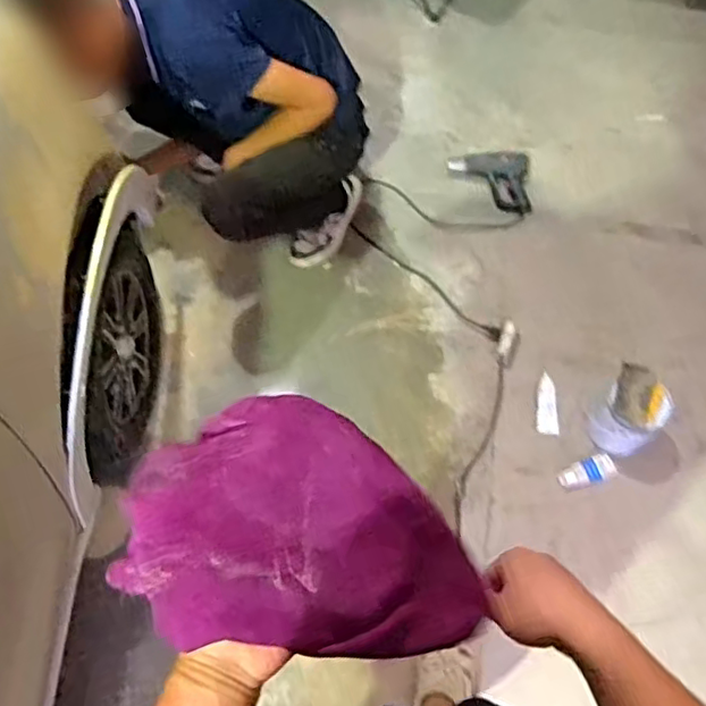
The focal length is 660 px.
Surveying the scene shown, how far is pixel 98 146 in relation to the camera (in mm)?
1128

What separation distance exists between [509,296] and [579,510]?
0.543m

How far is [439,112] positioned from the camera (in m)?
1.989

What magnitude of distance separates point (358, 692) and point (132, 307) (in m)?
0.901

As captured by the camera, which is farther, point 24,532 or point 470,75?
point 470,75

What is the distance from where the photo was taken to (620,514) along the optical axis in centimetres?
143.2

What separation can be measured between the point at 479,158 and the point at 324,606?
158.7 centimetres

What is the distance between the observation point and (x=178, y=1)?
131.3cm

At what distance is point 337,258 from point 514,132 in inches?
26.44

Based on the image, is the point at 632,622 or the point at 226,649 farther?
the point at 632,622

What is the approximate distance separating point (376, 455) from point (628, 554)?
1.082 metres

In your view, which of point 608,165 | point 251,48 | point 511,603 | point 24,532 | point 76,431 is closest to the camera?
point 511,603

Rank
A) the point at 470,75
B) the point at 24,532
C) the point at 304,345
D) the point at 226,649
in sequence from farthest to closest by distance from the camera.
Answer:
the point at 470,75 → the point at 304,345 → the point at 24,532 → the point at 226,649

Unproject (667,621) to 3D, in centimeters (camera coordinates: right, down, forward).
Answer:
(63.5, 54.1, 133.9)

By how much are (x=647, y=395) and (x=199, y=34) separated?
1179 mm

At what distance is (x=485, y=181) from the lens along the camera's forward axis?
71.60 inches

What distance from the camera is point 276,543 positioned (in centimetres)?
48.1

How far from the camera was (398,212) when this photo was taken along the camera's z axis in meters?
1.783

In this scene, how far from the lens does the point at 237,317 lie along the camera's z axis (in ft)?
5.263

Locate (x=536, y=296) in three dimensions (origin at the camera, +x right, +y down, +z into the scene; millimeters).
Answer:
(456, -140, 1653)

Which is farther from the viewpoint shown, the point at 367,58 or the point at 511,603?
the point at 367,58

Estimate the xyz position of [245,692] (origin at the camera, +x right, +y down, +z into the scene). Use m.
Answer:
(-0.073, 0.232, 0.453)

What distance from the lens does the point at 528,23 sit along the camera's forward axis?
220.4 cm
